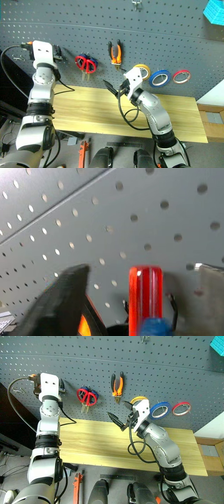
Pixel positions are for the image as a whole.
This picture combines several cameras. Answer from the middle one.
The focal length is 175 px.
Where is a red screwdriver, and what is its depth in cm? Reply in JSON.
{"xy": [145, 293], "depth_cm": 12.2}
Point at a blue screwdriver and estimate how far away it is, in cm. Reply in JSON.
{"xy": [153, 333], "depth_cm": 10.5}
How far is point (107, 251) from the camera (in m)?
0.160
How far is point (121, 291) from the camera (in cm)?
17.3
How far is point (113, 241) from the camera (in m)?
0.153
